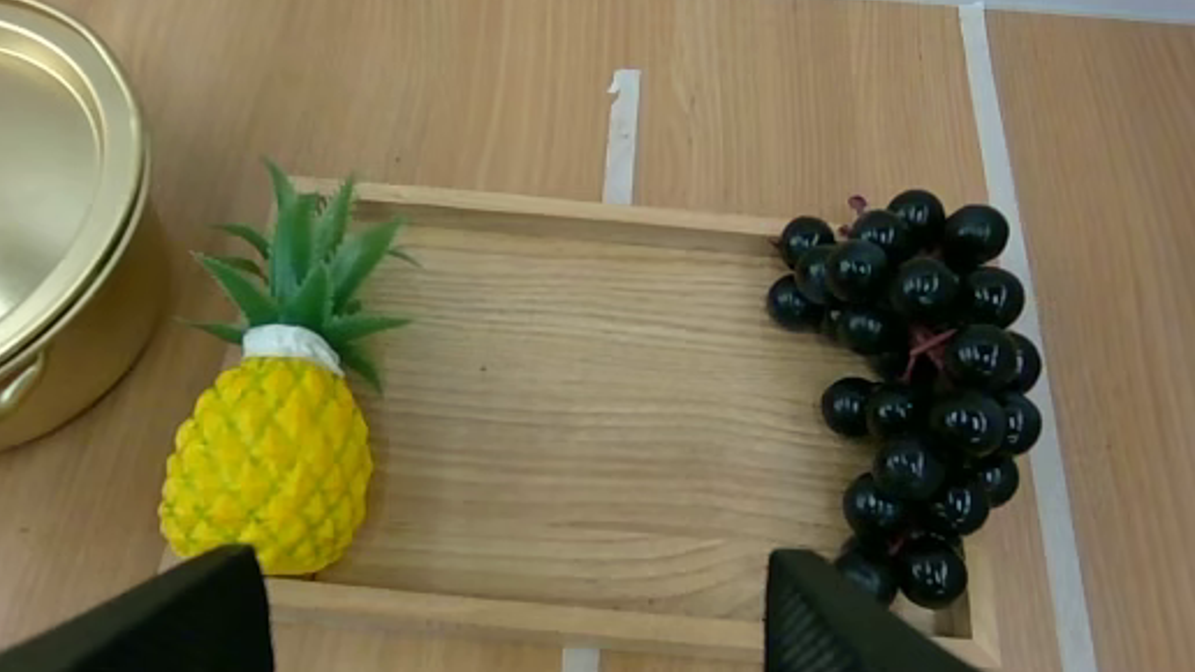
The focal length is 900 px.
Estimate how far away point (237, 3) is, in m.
0.422
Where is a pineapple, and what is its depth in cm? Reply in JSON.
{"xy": [269, 462], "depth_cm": 25.2}
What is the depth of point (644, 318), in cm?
34.2
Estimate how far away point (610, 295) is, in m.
0.346
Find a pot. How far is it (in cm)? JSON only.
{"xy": [17, 239], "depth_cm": 27.6}
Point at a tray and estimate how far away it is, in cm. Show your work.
Location: (598, 436)
Endpoints: (559, 642), (597, 205)
Span in the image = √((597 - 559)² + (642 - 205)²) = 439 px
Real span ≈ 15.9 cm
Depth = focal length · real span / span in the image = 900 · 15.9 / 439 = 32.6 cm
